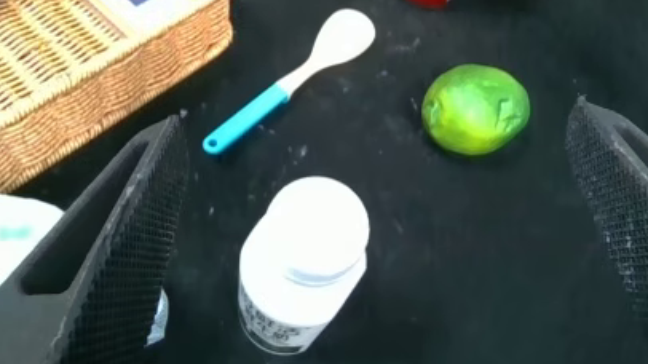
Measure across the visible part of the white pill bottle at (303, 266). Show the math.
Physical size ≈ 4.9 cm
Edges: (252, 231), (347, 296)
Apparent size = sqrt((347 - 252)^2 + (296 - 231)^2) = 115 px
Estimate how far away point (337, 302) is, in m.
0.217
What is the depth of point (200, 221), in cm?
33.7
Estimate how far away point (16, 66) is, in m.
0.361
